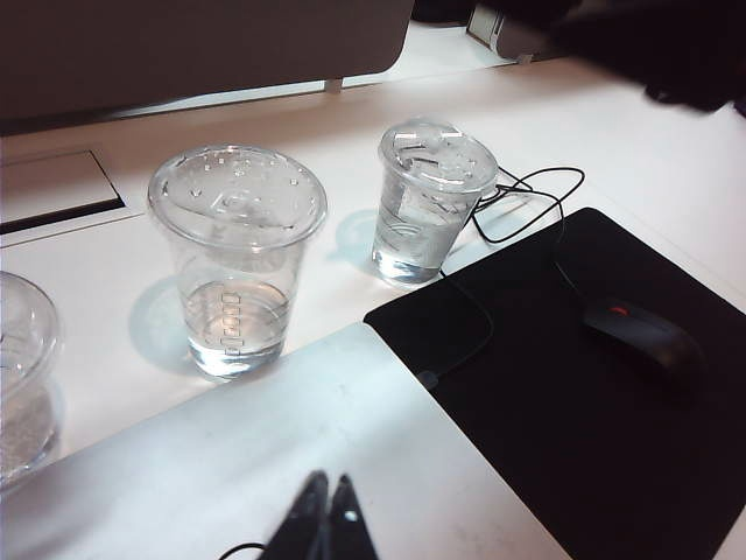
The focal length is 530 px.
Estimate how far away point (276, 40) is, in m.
0.607
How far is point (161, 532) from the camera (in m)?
0.286
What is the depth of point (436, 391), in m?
0.399
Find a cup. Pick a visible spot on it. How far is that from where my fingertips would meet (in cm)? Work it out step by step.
Where the fingertips would meet: at (331, 493), depth ≈ 9.5 cm
Cup: at (239, 209), depth ≈ 29.4 cm
Forward = object depth - fingertip depth = 29.4 - 9.5 = 19.9 cm
Right of the fingertips ≈ -7.0 cm
Down from the fingertips ≈ -7.8 cm
Distance = √(forward² + right² + down²) = √(19.9² + (-7.0)² + (-7.8)²) = 22.5 cm
